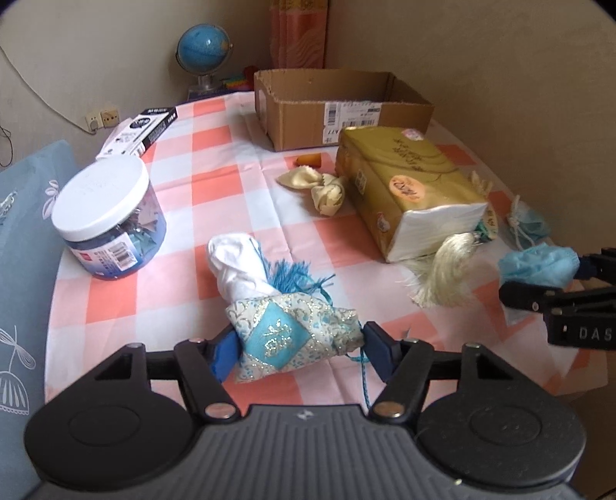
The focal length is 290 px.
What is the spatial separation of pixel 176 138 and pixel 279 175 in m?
0.195

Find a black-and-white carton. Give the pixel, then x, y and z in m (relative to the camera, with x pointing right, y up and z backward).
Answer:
(143,129), at (-0.241, 0.193, -0.347)

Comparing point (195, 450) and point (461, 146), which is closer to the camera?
point (195, 450)

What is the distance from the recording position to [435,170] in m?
0.227

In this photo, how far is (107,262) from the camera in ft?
0.654

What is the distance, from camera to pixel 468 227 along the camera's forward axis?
0.229m

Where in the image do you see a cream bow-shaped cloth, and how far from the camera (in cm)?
(316, 187), 26.5 cm

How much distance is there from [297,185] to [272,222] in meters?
0.049

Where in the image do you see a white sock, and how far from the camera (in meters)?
(239, 265), 0.160 meters

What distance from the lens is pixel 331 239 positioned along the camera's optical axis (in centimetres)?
25.3

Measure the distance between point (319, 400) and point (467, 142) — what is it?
0.446 metres

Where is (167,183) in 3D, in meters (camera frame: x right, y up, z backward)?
(-0.160, 0.087, -0.298)

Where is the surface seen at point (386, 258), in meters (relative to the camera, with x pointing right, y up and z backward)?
(0.068, 0.000, -0.233)

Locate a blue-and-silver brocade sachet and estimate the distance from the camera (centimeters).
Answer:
(293, 335), 13.5 centimeters

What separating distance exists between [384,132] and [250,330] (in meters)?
0.233

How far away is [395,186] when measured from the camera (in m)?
0.209

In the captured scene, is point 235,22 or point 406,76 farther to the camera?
point 235,22

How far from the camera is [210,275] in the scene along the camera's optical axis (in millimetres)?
227

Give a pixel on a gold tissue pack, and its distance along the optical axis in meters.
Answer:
(408, 189), 0.208 meters

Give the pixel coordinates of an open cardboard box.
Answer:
(339, 115)

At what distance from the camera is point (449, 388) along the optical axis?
167 millimetres

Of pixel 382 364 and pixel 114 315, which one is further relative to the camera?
pixel 114 315

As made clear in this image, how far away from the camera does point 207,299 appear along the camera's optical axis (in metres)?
0.213
